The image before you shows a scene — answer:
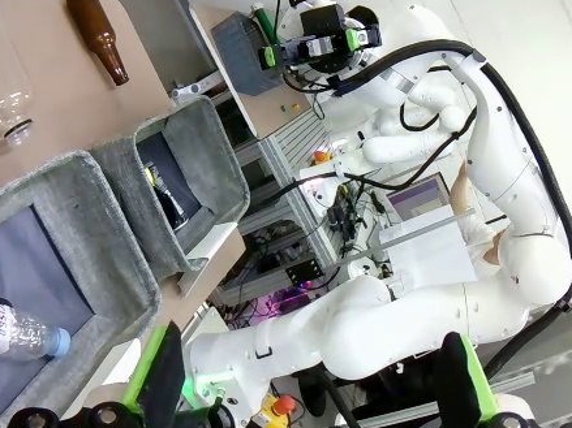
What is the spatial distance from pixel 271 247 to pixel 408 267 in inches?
25.74

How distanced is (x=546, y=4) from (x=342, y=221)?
2360 millimetres

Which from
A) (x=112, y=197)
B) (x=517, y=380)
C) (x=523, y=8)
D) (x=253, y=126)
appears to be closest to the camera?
(x=112, y=197)

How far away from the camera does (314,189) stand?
6.423 ft

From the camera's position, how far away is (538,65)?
9.800ft

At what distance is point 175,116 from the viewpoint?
826 mm

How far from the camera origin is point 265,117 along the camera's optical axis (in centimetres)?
187.7

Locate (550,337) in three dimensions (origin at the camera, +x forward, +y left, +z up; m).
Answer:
(2.678, -1.726, -0.795)

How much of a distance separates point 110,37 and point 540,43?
3212mm

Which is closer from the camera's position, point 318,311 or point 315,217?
point 318,311

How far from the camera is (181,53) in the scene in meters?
3.006

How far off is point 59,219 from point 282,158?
4.548ft

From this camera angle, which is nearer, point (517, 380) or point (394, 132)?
point (517, 380)

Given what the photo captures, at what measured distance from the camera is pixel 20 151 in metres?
0.544

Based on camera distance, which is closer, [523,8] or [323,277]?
[323,277]

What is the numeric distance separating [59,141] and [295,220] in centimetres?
137.3

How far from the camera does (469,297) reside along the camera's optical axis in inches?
26.94

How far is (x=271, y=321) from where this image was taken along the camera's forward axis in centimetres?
88.0

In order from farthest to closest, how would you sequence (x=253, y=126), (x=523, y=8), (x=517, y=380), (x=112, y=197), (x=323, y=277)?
(x=523, y=8) > (x=323, y=277) > (x=253, y=126) > (x=517, y=380) > (x=112, y=197)

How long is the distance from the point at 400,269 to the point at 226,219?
4.275ft

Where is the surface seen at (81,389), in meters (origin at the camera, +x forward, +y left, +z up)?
(0.457, 0.222, -0.190)

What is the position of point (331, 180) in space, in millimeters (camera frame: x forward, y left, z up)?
(2035, -197, 147)

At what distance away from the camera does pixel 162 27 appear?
2.912 metres
